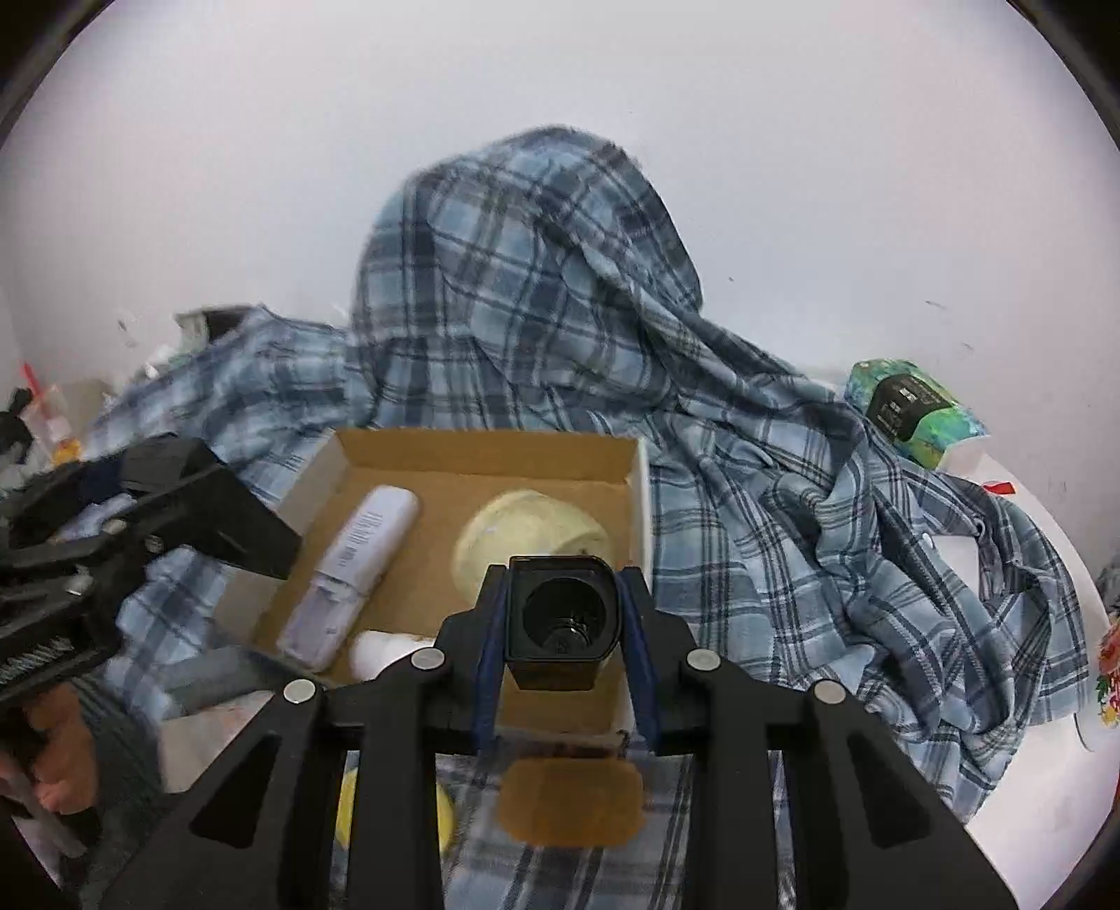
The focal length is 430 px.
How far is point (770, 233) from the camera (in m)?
0.328
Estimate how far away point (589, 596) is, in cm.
11.2
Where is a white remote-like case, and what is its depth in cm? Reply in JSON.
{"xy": [358, 561], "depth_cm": 24.2}
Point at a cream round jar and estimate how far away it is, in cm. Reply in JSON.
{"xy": [533, 536], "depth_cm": 17.9}
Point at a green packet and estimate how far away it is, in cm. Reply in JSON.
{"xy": [911, 410], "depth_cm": 27.2}
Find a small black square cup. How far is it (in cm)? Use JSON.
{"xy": [564, 617], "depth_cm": 11.9}
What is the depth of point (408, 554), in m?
0.265
